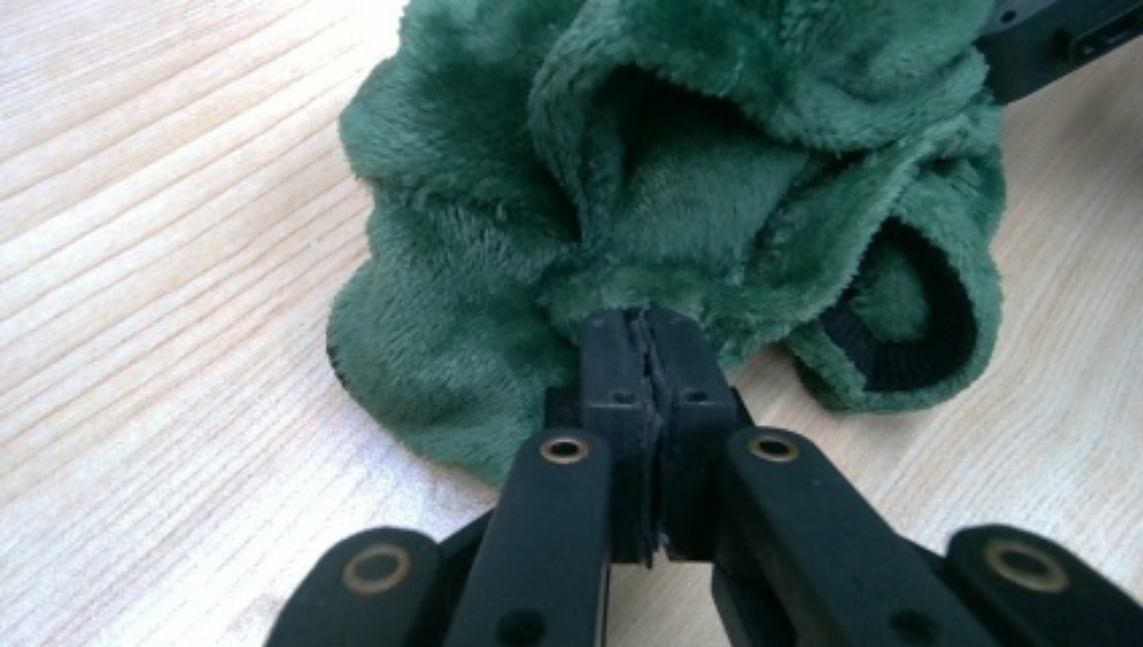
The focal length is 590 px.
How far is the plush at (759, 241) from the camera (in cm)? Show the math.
Real span ≈ 11.7 cm
Endpoints: (370, 241), (987, 241)
Apparent span = 987 − 370 = 617 px
Depth = focal length × real span ÷ apparent span = 590 × 11.7 ÷ 617 = 11.2 cm
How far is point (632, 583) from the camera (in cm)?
11.8
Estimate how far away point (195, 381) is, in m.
0.124
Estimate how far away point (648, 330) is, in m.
0.096
